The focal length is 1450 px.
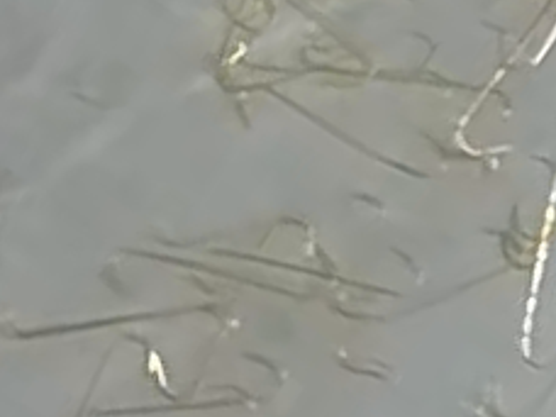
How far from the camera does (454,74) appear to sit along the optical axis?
1.415 feet

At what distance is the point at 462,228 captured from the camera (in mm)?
411

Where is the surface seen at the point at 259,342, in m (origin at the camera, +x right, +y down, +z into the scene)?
(-0.005, 0.037, 0.396)

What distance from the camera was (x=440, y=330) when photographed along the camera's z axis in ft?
1.311

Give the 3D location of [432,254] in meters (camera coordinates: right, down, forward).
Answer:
(0.043, 0.013, 0.408)

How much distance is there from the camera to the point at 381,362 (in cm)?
39.5

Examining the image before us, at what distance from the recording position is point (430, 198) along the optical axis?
414mm

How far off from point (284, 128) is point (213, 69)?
0.028 metres

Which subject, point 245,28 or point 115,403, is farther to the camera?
point 245,28

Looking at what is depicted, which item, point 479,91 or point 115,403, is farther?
point 479,91

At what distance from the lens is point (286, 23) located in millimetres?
436

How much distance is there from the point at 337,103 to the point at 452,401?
0.308 ft

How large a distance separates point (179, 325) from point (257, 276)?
0.026 metres

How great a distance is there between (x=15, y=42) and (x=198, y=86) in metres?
0.057

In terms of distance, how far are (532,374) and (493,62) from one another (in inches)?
3.76

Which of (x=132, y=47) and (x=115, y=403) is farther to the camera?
(x=132, y=47)

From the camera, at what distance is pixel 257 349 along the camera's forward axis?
15.56 inches

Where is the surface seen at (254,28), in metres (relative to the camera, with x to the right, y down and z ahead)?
(-0.007, -0.053, 0.435)

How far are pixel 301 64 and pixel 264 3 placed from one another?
23mm

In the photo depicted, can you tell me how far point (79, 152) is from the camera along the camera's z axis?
419mm

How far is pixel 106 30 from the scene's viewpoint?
0.432m
